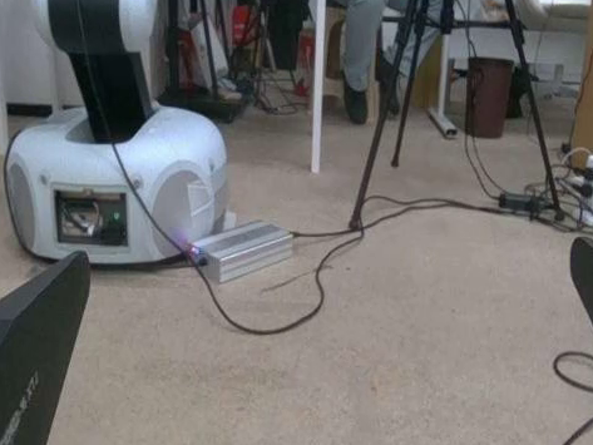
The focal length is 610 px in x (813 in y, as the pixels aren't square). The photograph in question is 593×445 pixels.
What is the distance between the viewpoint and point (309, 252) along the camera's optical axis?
4.984 ft

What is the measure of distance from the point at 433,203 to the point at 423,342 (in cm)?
71.2

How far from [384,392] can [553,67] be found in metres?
2.32

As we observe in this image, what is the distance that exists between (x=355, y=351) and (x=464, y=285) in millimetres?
378

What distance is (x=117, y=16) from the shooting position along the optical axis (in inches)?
48.73

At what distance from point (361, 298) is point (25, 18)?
1.79 meters

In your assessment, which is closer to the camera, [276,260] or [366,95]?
[276,260]

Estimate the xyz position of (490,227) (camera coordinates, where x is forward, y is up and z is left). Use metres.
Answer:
(1.692, -0.012, -0.535)

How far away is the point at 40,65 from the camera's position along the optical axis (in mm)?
2474

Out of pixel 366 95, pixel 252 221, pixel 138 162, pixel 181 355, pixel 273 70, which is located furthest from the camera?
pixel 273 70

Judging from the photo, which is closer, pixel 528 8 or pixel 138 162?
pixel 138 162

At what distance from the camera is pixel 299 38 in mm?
3185

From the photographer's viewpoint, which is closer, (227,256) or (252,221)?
(227,256)

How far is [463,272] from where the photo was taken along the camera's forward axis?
4.738 ft

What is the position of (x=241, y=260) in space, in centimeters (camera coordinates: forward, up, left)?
(140.9, -6.7, 12.9)

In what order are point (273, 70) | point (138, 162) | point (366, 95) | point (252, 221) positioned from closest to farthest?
point (138, 162) < point (252, 221) < point (366, 95) < point (273, 70)

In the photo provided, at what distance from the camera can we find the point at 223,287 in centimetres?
134.5

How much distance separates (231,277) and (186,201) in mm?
167

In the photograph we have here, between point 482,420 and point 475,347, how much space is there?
0.20 metres

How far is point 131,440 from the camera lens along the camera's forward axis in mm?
904

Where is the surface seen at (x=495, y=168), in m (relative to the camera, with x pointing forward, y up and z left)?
(2.140, 0.139, -0.692)

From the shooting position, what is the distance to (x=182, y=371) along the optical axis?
1.06 m

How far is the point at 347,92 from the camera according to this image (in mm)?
2663
